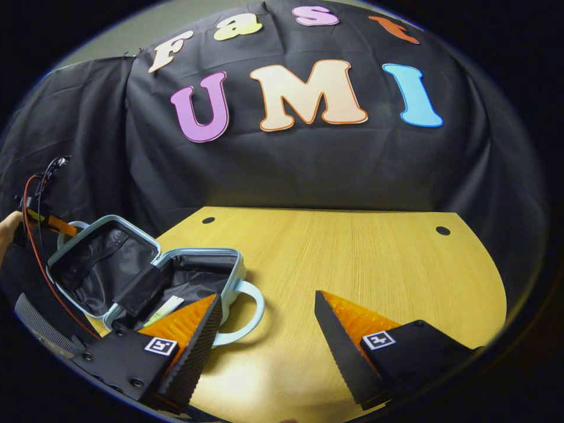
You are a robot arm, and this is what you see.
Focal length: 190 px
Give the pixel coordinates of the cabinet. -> I can't find the cabinet in this picture.
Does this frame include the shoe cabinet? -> No.
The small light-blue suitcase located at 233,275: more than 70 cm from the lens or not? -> No.
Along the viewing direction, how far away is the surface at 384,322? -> 8.4 cm.
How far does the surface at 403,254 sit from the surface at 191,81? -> 105.0 cm.
